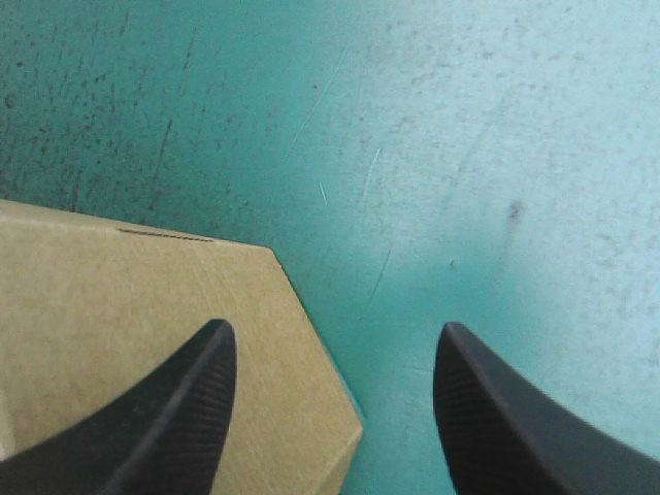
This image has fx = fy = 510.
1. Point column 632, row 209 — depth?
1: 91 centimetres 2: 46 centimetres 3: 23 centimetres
3: 23 centimetres
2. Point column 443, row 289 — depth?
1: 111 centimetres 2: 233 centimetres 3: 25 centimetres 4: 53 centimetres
3: 25 centimetres
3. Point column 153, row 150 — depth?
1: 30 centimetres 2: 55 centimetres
1: 30 centimetres
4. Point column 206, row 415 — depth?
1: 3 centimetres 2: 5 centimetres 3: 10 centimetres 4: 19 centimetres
3: 10 centimetres
